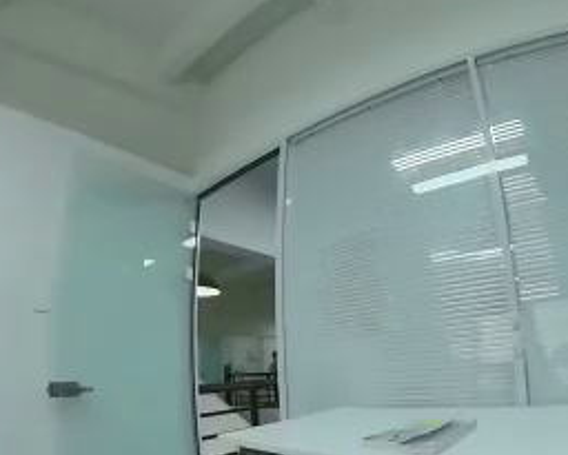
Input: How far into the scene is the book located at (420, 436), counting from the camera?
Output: approx. 57.4 centimetres
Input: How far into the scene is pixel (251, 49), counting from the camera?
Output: approx. 270.9 centimetres
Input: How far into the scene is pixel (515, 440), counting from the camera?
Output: approx. 47.5 centimetres
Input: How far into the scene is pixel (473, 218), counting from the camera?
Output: approx. 109.5 centimetres
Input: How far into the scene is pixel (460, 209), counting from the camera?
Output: approx. 114.3 centimetres
